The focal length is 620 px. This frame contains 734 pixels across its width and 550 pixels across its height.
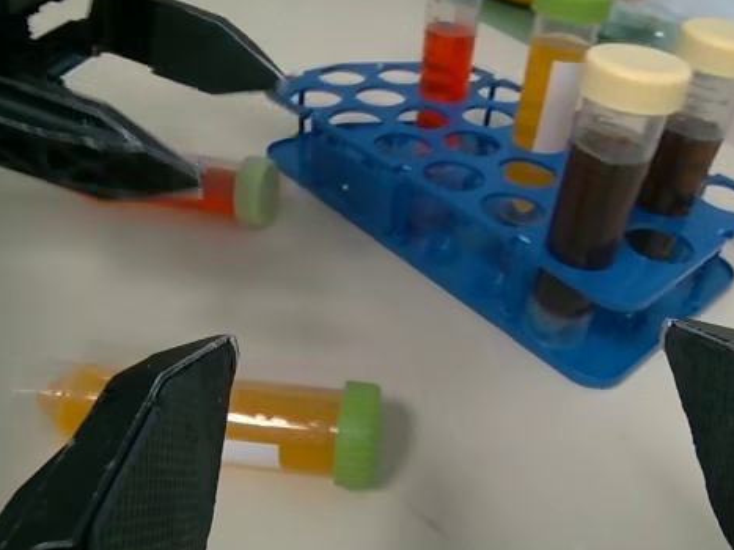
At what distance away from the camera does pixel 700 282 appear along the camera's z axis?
0.915 ft

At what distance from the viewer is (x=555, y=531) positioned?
191mm

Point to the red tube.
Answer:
[203, 189]

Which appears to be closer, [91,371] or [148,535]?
[148,535]

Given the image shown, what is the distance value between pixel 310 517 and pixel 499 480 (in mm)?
64

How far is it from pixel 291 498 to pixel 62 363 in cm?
10.6

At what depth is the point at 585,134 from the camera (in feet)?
0.698

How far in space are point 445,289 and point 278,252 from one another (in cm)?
8.2

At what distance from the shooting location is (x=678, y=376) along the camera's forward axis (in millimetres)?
95

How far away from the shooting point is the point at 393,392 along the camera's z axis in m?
0.237

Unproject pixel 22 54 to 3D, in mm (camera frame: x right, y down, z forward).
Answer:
(-107, -69, 202)

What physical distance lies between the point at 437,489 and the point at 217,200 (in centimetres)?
17.8

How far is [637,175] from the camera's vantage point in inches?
8.38

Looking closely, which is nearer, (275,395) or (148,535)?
(148,535)

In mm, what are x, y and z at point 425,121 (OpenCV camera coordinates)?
(32, -84, 348)

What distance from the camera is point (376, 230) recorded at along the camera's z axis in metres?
0.313

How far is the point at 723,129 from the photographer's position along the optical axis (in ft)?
0.819

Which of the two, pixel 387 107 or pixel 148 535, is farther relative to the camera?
pixel 387 107
